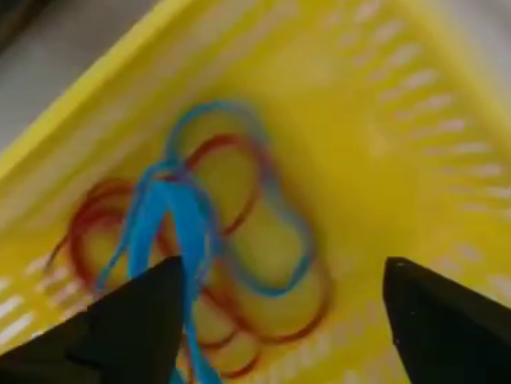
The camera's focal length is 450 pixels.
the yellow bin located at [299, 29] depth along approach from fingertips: 0.061 meters.
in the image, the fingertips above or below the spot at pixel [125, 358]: Above.
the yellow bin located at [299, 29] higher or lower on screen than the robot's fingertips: Higher.
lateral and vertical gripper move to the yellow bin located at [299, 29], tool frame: 0.008 meters to the right and 0.055 meters up.
